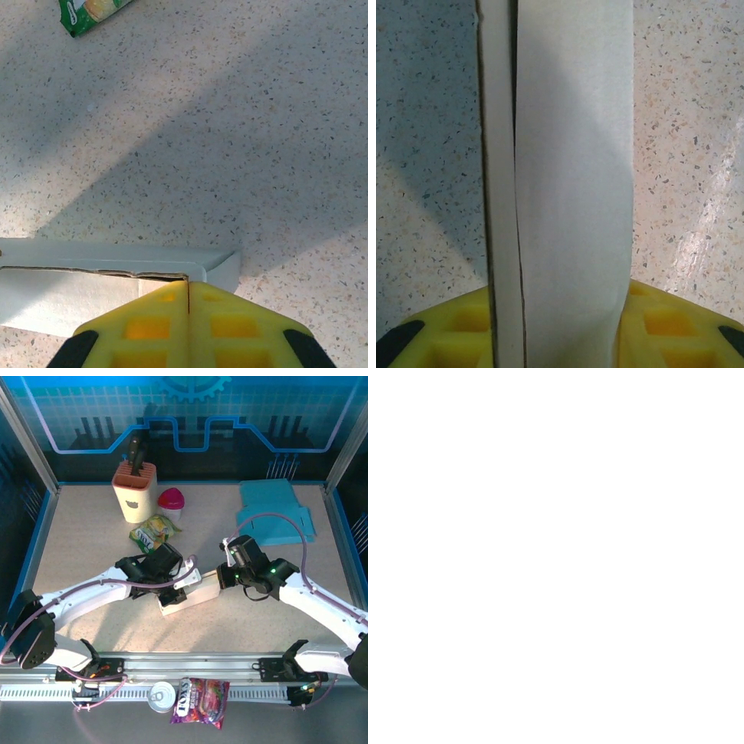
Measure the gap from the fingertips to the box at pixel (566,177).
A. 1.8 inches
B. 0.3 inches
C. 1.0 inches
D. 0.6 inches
A
